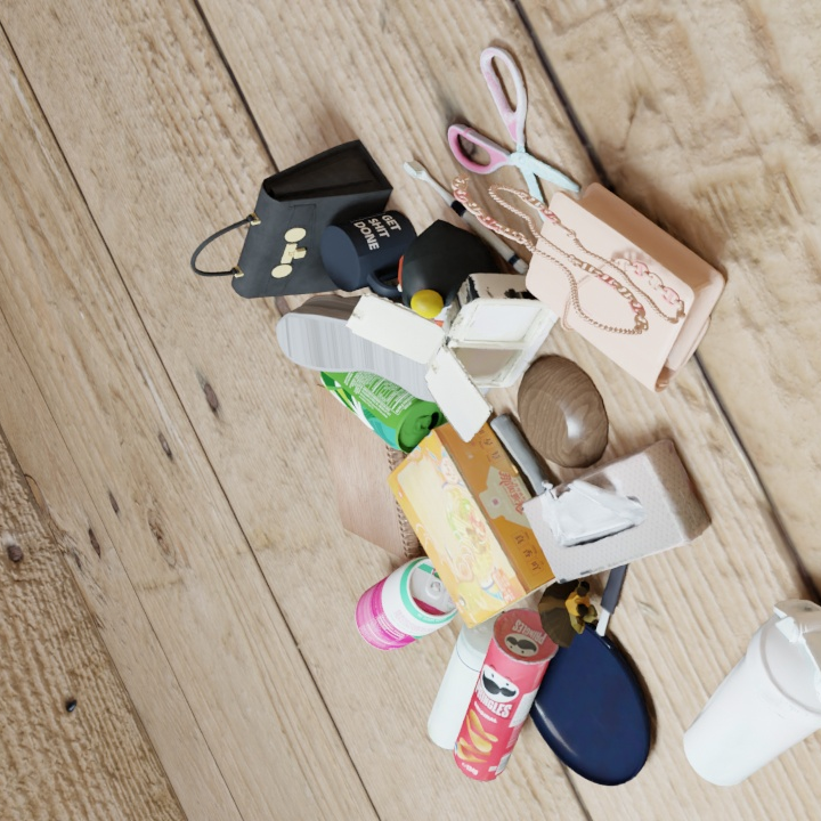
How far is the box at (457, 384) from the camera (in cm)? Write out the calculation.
Edge pixels: (360, 296), (488, 419)
True size parallel to the image plane ~ 16.1 cm
Apparent size = sqrt((488 - 360)**2 + (419 - 296)**2) = 178 px
Focal length ~ 1050 px
Distance from the camera = focal length * true size / apparent size = 1050 * 16.1 / 178 = 95.0 cm
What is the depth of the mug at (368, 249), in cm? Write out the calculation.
Edge pixels: (321, 236), (417, 235)
True size parallel to the image plane ~ 10.2 cm
Apparent size = sqrt((417 - 321)**2 + (236 - 235)**2) = 96 px
Distance from the camera = focal length * true size / apparent size = 1050 * 10.2 / 96 = 111.6 cm
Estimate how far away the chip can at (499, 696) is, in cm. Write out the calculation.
Edge pixels: (532, 610), (477, 780)
True size parallel to the image plane ~ 20.1 cm
Apparent size = sqrt((532 - 477)**2 + (780 - 610)**2) = 179 px
Distance from the camera = focal length * true size / apparent size = 1050 * 20.1 / 179 = 117.9 cm
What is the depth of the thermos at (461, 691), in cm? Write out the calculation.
Edge pixels: (488, 619), (442, 749)
True size parallel to the image plane ~ 16.8 cm
Apparent size = sqrt((488 - 442)**2 + (749 - 619)**2) = 138 px
Distance from the camera = focal length * true size / apparent size = 1050 * 16.8 / 138 = 127.8 cm
